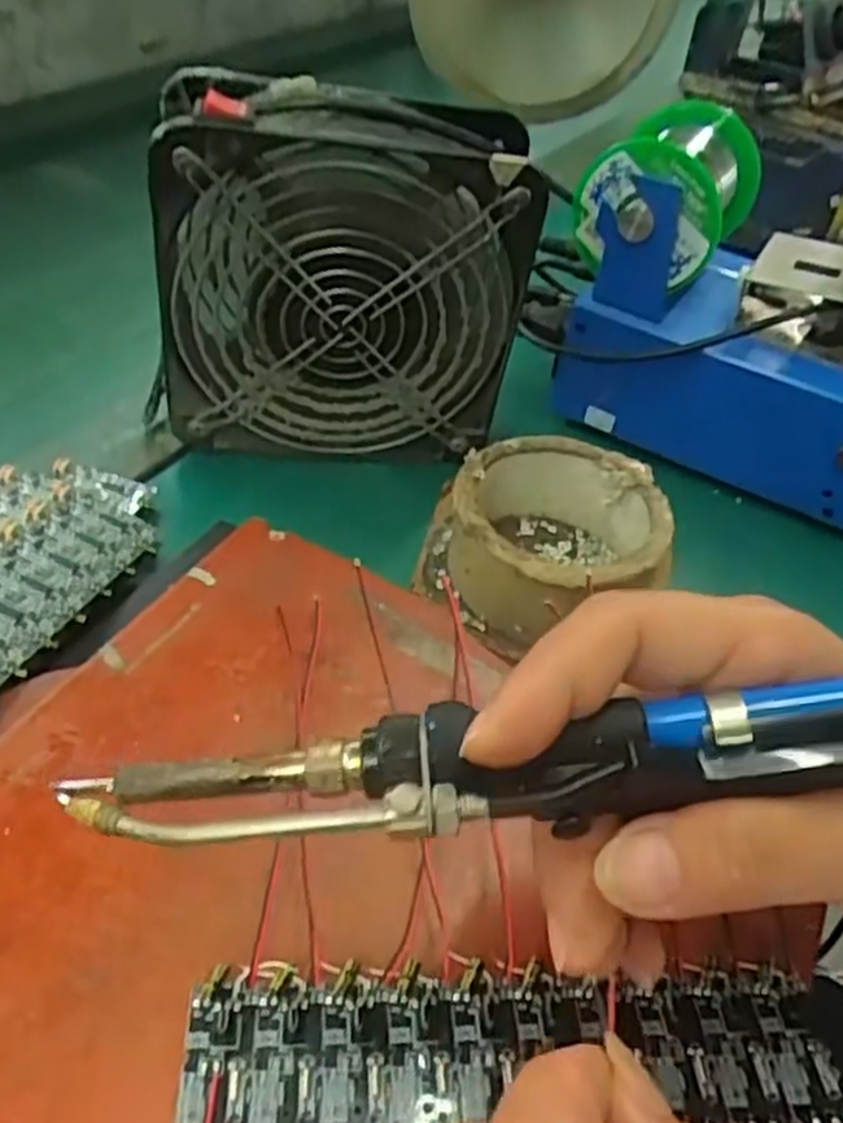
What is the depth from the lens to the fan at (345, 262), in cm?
37.9
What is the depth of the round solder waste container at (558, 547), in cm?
36.7
